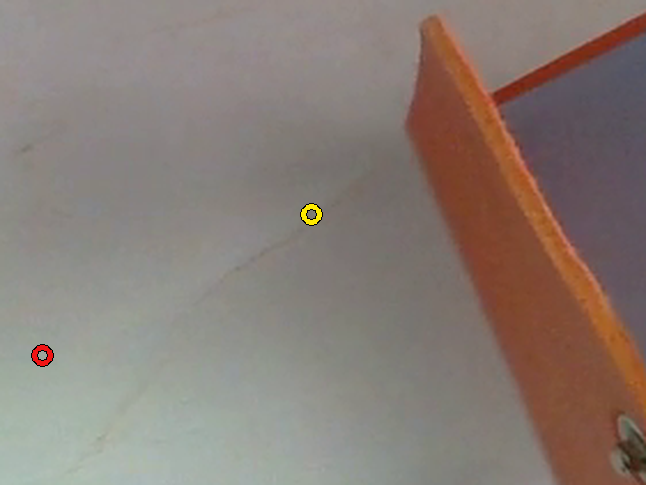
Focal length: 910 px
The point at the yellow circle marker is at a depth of 18 cm.
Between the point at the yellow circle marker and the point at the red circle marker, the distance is 6 cm.
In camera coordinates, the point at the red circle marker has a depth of 17 cm.
